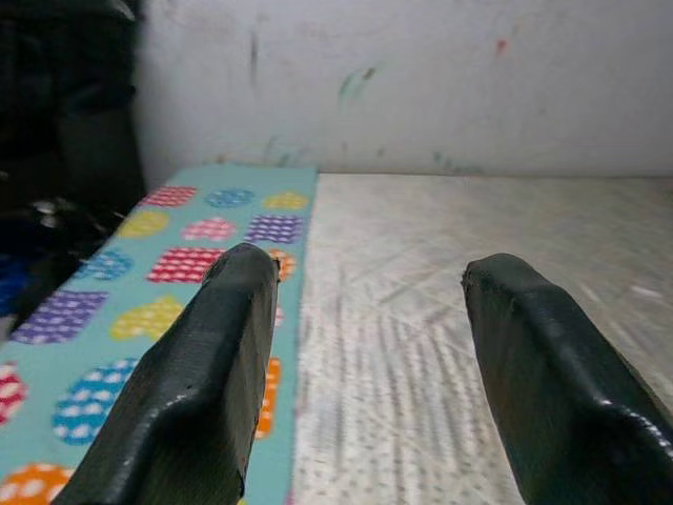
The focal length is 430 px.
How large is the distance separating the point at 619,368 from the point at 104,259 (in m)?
0.955

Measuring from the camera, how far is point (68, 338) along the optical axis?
66.9 cm

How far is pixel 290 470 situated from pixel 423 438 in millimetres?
163

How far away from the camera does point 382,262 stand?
2.894 ft

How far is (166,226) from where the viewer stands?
993 mm

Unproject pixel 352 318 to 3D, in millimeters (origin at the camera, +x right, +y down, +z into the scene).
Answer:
(27, 114, 724)

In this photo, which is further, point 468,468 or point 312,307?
point 312,307

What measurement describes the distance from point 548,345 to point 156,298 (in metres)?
0.782

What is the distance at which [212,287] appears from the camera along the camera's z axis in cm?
7.5

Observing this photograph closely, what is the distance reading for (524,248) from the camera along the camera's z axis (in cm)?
94.8

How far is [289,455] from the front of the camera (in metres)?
0.496

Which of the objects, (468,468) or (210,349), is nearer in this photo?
(210,349)

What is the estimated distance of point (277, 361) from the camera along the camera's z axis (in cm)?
62.6

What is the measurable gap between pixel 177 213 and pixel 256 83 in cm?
48.1

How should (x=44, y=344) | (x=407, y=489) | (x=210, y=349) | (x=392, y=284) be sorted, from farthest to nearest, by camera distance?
(x=392, y=284) → (x=44, y=344) → (x=407, y=489) → (x=210, y=349)

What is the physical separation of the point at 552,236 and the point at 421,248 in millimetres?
329

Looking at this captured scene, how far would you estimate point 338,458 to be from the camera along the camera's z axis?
498 mm

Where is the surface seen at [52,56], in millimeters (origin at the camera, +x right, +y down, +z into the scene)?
(-607, -414, 917)

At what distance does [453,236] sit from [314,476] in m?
0.657

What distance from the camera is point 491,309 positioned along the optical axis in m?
0.086

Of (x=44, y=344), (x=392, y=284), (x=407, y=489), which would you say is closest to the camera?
(x=407, y=489)

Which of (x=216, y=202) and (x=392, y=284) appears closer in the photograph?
(x=392, y=284)

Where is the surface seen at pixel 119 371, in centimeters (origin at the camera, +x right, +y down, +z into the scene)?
(-30.8, 17.2, 60.9)
